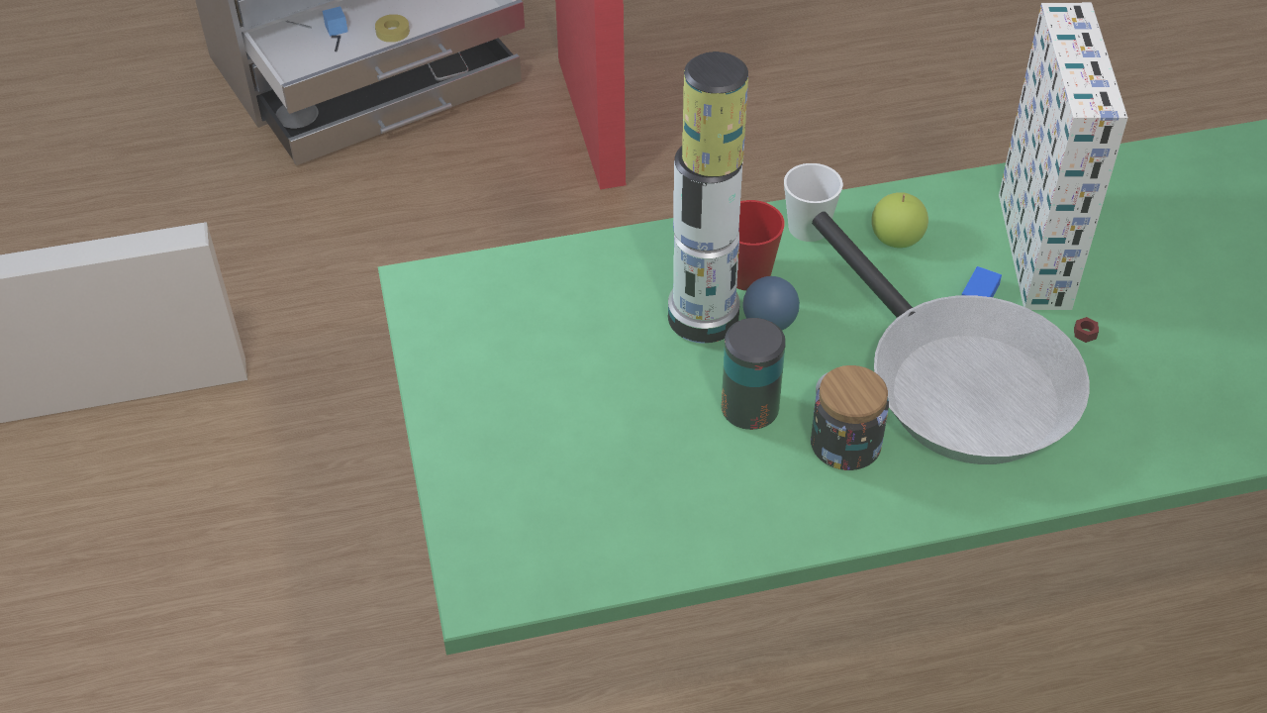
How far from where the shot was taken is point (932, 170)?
3.30m

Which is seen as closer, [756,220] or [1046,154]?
[1046,154]

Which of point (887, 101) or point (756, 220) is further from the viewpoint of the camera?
point (887, 101)

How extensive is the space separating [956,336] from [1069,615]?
884 mm

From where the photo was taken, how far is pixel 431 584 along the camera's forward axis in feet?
8.65

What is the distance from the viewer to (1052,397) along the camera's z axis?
183.3 centimetres

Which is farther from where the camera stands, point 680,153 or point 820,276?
point 820,276

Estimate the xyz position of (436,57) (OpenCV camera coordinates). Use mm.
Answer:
(-396, -599, 3215)

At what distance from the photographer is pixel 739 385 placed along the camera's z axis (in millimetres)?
1754

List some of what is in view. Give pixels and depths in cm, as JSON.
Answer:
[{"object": "cup", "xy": [757, 241], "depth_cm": 196.3}, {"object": "can", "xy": [705, 207], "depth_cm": 173.8}]

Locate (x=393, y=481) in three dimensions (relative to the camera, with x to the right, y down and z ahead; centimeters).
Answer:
(-41.6, 21.7, 277.7)

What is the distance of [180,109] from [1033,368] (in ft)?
7.23

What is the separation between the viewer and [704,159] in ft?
5.54

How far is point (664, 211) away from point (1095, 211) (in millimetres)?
1494

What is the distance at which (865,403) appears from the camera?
1.71 metres

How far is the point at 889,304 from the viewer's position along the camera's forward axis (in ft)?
6.17

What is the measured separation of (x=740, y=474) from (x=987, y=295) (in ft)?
1.30

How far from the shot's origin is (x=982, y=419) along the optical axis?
71.34 inches
